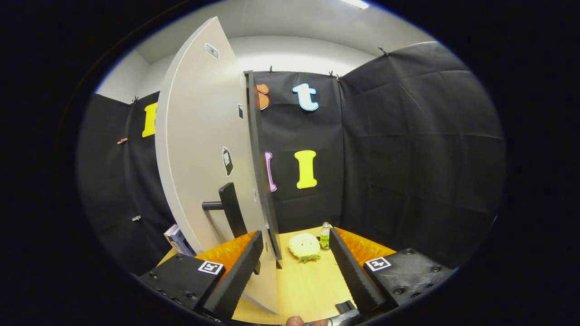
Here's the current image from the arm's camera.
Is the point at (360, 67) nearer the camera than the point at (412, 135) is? no
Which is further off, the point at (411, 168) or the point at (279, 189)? the point at (279, 189)
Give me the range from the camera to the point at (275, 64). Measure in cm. 85.5 centimetres
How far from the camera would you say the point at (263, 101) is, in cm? 86.0 centimetres
